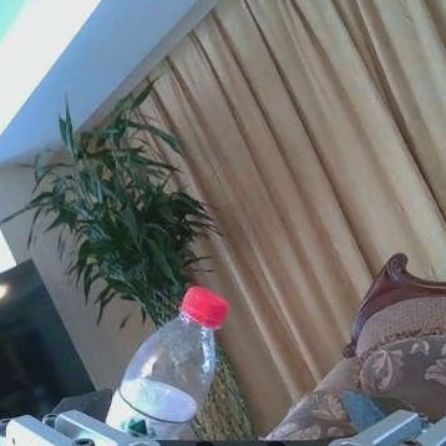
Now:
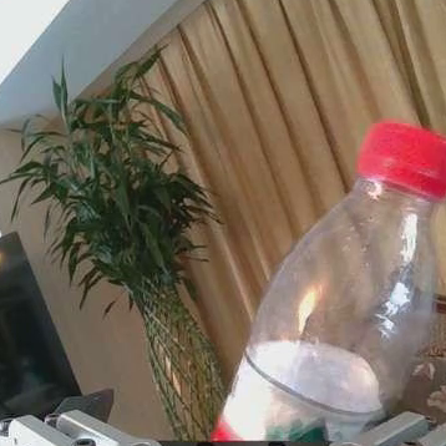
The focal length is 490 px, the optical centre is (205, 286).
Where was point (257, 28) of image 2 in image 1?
[240, 53]
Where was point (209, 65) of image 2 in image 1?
[199, 90]
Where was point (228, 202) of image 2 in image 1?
[227, 215]
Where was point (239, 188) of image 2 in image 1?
[236, 201]
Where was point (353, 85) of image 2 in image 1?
[332, 97]
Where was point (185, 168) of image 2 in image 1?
[183, 187]
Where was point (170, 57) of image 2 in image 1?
[161, 87]
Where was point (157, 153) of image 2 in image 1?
[157, 175]
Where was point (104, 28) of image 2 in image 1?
[99, 65]
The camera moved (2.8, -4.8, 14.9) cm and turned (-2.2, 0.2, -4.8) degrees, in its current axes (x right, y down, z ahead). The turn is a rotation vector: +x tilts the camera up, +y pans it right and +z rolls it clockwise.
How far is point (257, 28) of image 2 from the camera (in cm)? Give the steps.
Match in image 1: (240, 53)
Lens distortion: small
Without the rotation = (240, 53) rotated by (2.2, -0.2, 4.8) degrees = (259, 33)
Shift in y = 33 − 28 = 5 px, too small to triangulate
Depth ≈ 225.3 cm
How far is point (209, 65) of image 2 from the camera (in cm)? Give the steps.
Match in image 1: (199, 90)
Lens distortion: small
Without the rotation = (199, 90) rotated by (2.2, -0.2, 4.8) degrees = (215, 68)
Shift in x = 215 − 209 = 6 px, too small to triangulate
Depth ≈ 245.3 cm
